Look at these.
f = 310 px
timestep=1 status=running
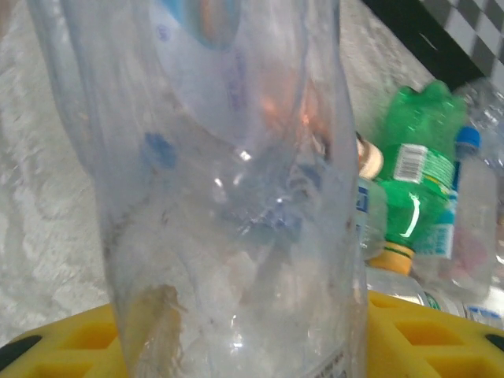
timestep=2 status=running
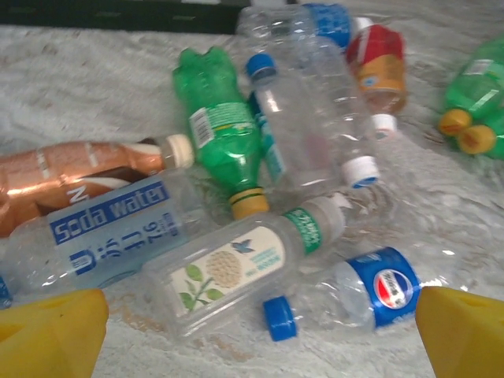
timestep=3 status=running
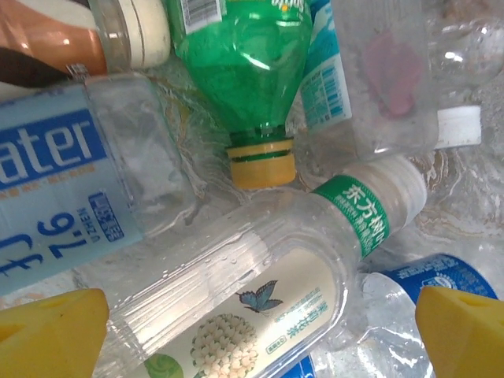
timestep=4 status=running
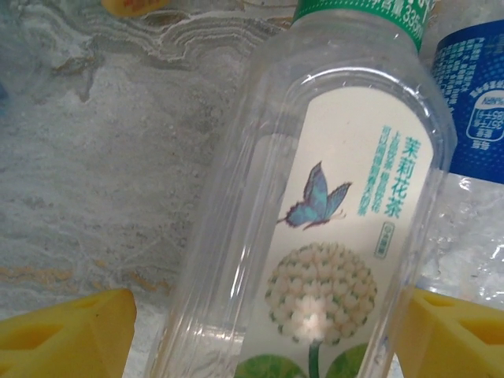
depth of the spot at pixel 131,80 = 115 mm
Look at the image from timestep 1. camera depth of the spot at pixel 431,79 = 351 mm
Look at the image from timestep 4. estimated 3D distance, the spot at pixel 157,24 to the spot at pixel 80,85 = 36 mm
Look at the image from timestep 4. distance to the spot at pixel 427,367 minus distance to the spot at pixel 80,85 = -41 mm
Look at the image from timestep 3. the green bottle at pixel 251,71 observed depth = 122 mm
